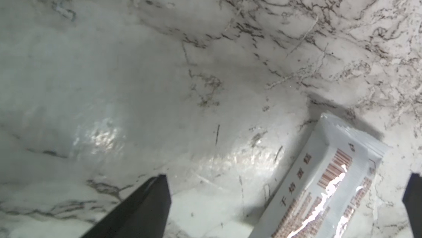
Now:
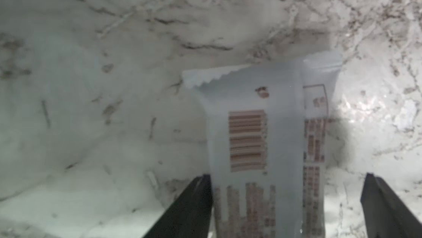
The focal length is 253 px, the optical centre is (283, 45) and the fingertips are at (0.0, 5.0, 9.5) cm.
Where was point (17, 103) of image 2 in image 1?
[202, 124]
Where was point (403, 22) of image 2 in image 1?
out of view
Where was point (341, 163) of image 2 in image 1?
[379, 193]
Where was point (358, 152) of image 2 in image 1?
[389, 186]
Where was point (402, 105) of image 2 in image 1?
[416, 156]
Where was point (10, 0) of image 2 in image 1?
[225, 56]
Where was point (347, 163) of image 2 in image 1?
[382, 193]
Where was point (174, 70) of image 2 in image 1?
[302, 116]
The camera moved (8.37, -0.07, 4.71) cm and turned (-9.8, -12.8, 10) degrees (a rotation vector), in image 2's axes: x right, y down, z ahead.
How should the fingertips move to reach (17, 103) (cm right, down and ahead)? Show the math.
In image 1: (202, 124)
Lens distortion: small
With the camera's turn undone = (202, 124) rotated by (9.8, 12.8, -10) degrees = (273, 83)
Parallax in x = 273 - 17 = 256 px
Pixels from centre = 273 - 283 = -10 px
Depth = (focal length · move right - pixels from centre · move ahead) / parallax = (253 · 8.37 - (-10) · 4.71) / 256 = (2117.61 - (-47.1)) / 256 = 2164.71 / 256 = 8.5 cm
Right of the camera = (x - centre x) · depth / focal length = (17 - 283) · 8.5 / 253 = -8.9 cm
Down from the camera = (y - centre y) · depth / focal length = (103 - 45) · 8.5 / 253 = 1.9 cm
From the fingertips = (right, down, depth) - fingertips = (-8.9, 1.9, 8.5) - (0.0, 5.0, 9.5) = (-8.9, -3.1, -1.0) cm
Would closing now pinch that exact spot? no
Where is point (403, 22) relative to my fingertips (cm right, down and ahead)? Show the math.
In image 1: out of view, so can't triangulate
Depth by eye ≈ 9.7 cm
Right of the camera = (x - centre x) · depth / focal length = (403 - 283) · 9.7 / 253 = 4.6 cm
Down from the camera = (y - centre y) · depth / focal length = (22 - 45) · 9.7 / 253 = -0.9 cm
From the fingertips = (right, down, depth) - fingertips = (4.6, -0.9, 9.7) - (0.0, 5.0, 9.5) = (4.6, -5.9, 0.2) cm
Would closing now pinch that exact spot? no
